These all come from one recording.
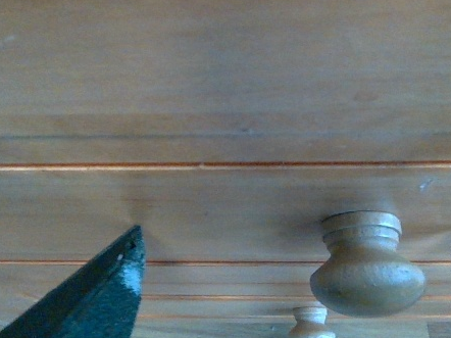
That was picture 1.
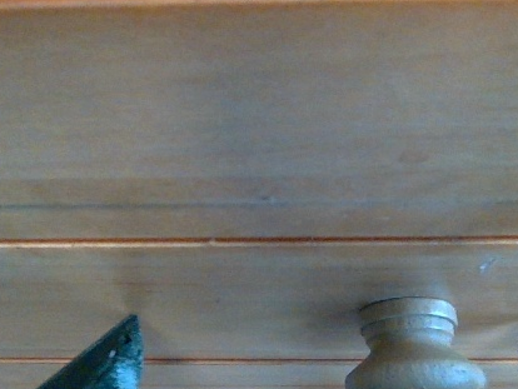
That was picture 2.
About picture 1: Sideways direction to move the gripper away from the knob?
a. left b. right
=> a.
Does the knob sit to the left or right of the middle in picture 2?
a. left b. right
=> b.
